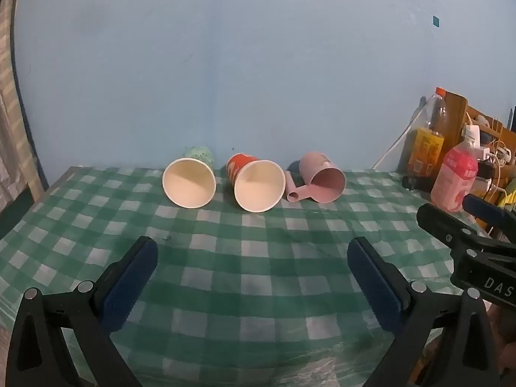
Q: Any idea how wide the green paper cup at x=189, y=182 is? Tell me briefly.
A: Something like 3.6 in.
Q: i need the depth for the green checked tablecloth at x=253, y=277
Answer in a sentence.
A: The camera is 10.1 in from the green checked tablecloth.
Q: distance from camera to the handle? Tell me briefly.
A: Looks like 16.6 in.
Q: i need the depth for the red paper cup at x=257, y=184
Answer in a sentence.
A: It's about 16.1 in away.
